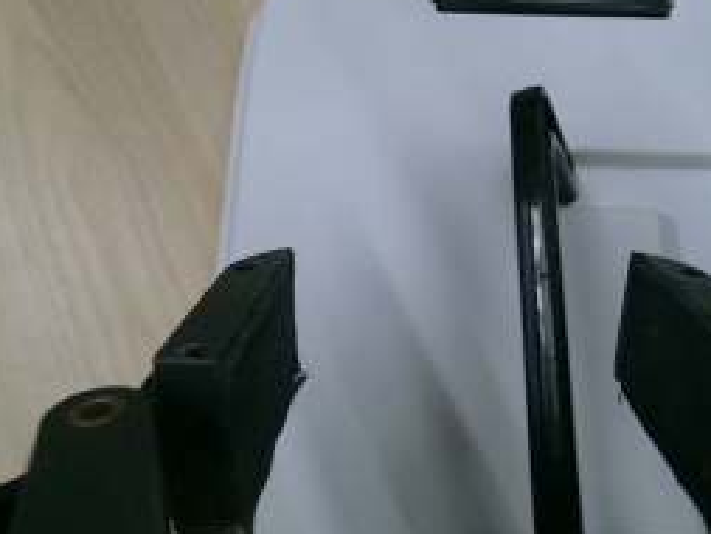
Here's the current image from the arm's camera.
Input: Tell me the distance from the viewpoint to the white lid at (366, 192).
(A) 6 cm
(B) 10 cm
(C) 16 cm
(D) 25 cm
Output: C
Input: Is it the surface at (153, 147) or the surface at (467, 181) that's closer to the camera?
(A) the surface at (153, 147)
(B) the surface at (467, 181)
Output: B
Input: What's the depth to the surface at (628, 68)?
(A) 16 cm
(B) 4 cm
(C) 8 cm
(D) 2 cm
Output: A
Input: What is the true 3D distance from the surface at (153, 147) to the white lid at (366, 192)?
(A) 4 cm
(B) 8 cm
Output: B
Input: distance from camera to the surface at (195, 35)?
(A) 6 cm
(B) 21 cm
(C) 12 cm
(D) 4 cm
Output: B
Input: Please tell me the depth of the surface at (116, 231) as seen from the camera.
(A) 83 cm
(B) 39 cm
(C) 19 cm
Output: C
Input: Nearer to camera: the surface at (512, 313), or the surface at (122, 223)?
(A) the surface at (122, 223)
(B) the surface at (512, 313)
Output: B
